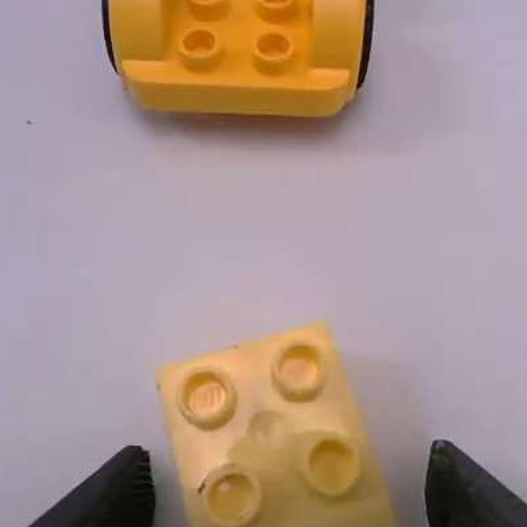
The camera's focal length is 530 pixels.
Is the block located at <290, 508> less than 1 in from where the fingers end? Yep
